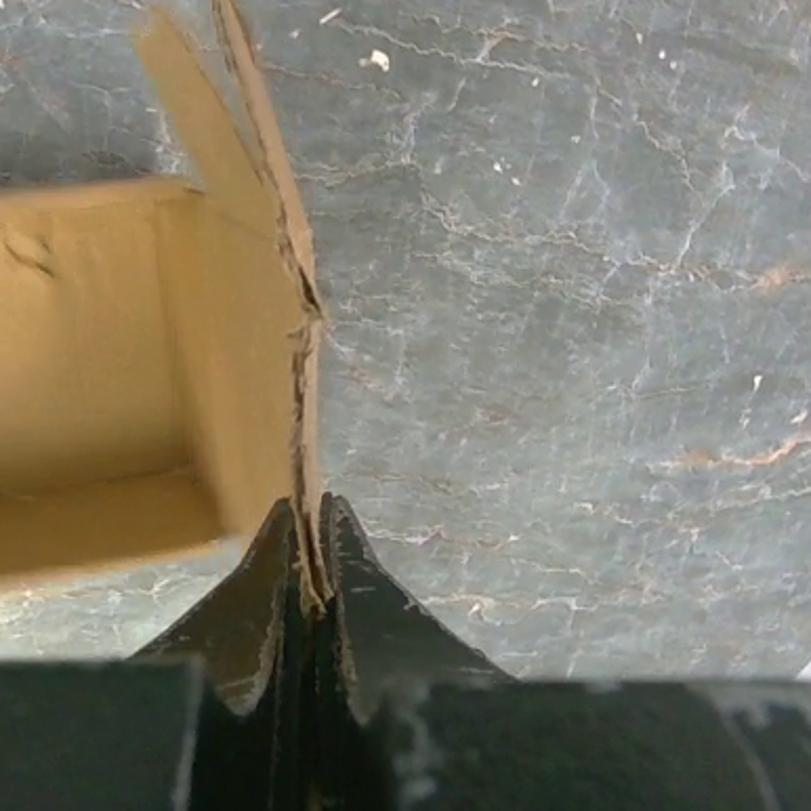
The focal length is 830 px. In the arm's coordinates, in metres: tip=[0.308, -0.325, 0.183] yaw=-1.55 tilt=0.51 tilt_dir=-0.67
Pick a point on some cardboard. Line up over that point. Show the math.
Cardboard: pixel (53, 381)
Where the gripper would land: (153, 264)
Error right in the image ≈ -0.040 m
Error up in the image ≈ -0.038 m
Image right, in the arm's axes = (cos(yaw), sin(yaw)) = (cos(-1.55), sin(-1.55)) = (0.021, -1.000)
Image up, in the arm's axes = (-sin(yaw), cos(yaw)) = (1.000, 0.021)
Move = error right × image right + error up × image up = -0.040 × (0.021, -1.000) + (-0.038) × (1.000, 0.021) = (-0.039, 0.039) m
Target = tip + move = (0.308, -0.325) + (-0.039, 0.039) = (0.269, -0.286) m
Length of the move = √((-0.039)² + 0.039²) = 0.055 m
Already lined up (within 0.02 m)? 0.055 ≥ 0.02, so no
